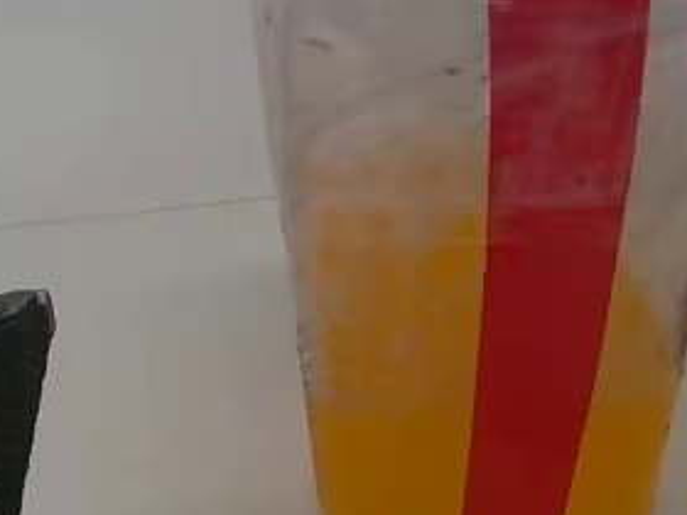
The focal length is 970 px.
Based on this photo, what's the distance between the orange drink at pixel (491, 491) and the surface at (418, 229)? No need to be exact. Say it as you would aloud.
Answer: four centimetres
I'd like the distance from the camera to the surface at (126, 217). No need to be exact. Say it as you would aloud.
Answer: twenty-two centimetres
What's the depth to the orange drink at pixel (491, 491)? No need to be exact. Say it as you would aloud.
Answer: eleven centimetres
